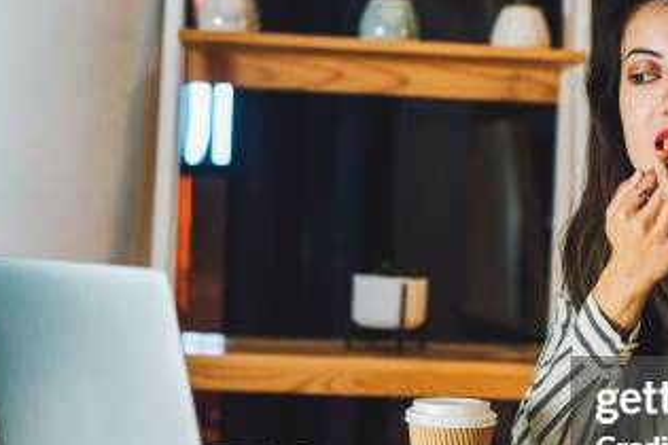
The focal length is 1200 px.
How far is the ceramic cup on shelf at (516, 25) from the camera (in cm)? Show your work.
Edges: (490, 33), (550, 33)
Actual span ≈ 12.6 cm
Apparent span = 550 - 490 = 60 px
Depth = focal length × actual span / apparent span = 1200 × 12.6 / 60 = 252.0 cm
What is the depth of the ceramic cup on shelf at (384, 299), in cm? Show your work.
Edges: (349, 303), (428, 303)
Actual span ≈ 15.8 cm
Apparent span = 428 - 349 = 79 px
Depth = focal length × actual span / apparent span = 1200 × 15.8 / 79 = 240.0 cm
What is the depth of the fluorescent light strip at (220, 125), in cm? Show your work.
Edges: (223, 83), (221, 166)
Actual span ≈ 21.6 cm
Apparent span = √((223 - 221)² + (166 - 83)²) = 83 px
Depth = focal length × actual span / apparent span = 1200 × 21.6 / 83 = 312.3 cm
